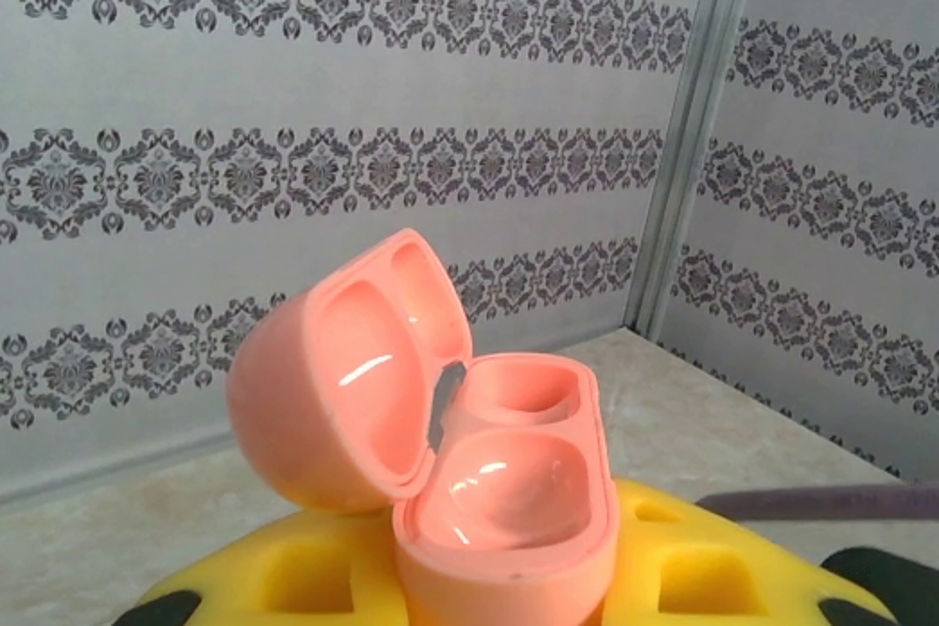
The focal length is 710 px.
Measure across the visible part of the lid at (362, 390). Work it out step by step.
Actual span ~ 2.1 cm
Edges: (303, 295), (421, 485)
Apparent span = sqrt((421 - 303)**2 + (485 - 295)**2) = 224 px
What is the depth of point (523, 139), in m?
0.68
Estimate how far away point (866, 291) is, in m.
0.71
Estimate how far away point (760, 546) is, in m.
0.07
